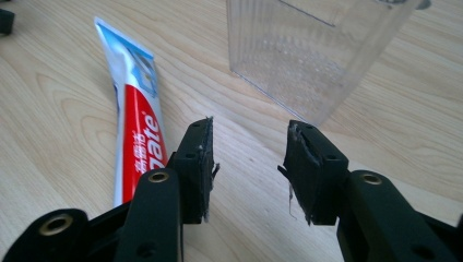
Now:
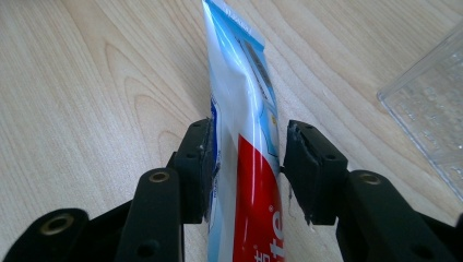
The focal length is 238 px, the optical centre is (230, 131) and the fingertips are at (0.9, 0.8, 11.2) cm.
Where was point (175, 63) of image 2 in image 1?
[91, 77]
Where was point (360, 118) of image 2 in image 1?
[221, 82]
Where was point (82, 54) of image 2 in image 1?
[18, 83]
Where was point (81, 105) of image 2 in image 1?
[17, 113]
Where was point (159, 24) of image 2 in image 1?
[78, 57]
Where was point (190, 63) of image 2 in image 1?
[102, 75]
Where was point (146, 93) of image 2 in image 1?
[70, 97]
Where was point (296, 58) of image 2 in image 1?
[175, 59]
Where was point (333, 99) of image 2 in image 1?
[202, 76]
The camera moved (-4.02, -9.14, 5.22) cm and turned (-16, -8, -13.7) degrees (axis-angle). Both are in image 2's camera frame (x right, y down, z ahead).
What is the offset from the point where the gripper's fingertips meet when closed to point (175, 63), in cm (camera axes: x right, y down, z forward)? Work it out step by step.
In image 1: (91, 77)
Lens distortion: small
Without the rotation = (91, 77) rotated by (16, 8, 13.7) degrees = (143, -24)
Disparity in y = -24 - 63 = -87 px
Pixels from centre = -24 - 131 = -155 px
Depth = (focal length · move down - pixels from centre · move ahead) / disparity = (238 · (-9.14) - (-155) · 5.22) / (-87) = (-2175.32 - (-809.1)) / (-87) = -1366.22 / (-87) = 15.7 cm
Right of the camera = (x - centre x) · depth / focal length = (175 - 230) · 15.7 / 238 = -3.6 cm
Down from the camera = (y - centre y) · depth / focal length = (63 - 131) · 15.7 / 238 = -4.5 cm
Offset = (right, down, depth) - fingertips = (-3.6, -4.5, 15.7) - (0.9, 0.8, 11.2) = (-4.5, -5.3, 4.5) cm
Would closing now pinch that exact spot? no
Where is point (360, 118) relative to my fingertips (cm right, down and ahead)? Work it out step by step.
In image 1: (221, 82)
Lens distortion: small
Without the rotation = (221, 82) rotated by (16, 8, 13.7) degrees = (277, 10)
Disparity in y = 10 - 118 = -108 px
Pixels from centre = 10 - 131 = -121 px
Depth = (focal length · move down - pixels from centre · move ahead) / disparity = (238 · (-9.14) - (-121) · 5.22) / (-108) = (-2175.32 - (-631.62)) / (-108) = -1543.7 / (-108) = 14.3 cm
Right of the camera = (x - centre x) · depth / focal length = (360 - 230) · 14.3 / 238 = 7.8 cm
Down from the camera = (y - centre y) · depth / focal length = (118 - 131) · 14.3 / 238 = -0.8 cm
Offset = (right, down, depth) - fingertips = (7.8, -0.8, 14.3) - (0.9, 0.8, 11.2) = (6.9, -1.6, 3.1) cm
Would closing now pinch that exact spot? no
